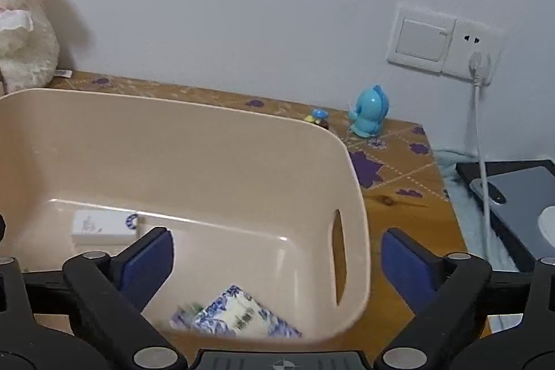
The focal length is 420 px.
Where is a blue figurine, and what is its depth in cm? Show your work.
Pixel: (369, 111)
Endpoints: (359, 137), (378, 86)
Apparent span = sqrt((378 - 359)^2 + (137 - 86)^2) = 54 px
Physical span ≈ 7.6 cm
Depth = focal length * physical span / apparent span = 420 * 7.6 / 54 = 59.1 cm
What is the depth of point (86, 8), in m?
0.594
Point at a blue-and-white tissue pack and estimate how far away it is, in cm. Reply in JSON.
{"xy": [237, 317], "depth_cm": 27.6}
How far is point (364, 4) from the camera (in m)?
0.571
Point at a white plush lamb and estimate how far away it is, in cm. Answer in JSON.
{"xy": [10, 16], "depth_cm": 48.6}
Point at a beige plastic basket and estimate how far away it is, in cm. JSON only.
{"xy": [151, 108], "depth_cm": 33.6}
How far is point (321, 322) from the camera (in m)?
0.270
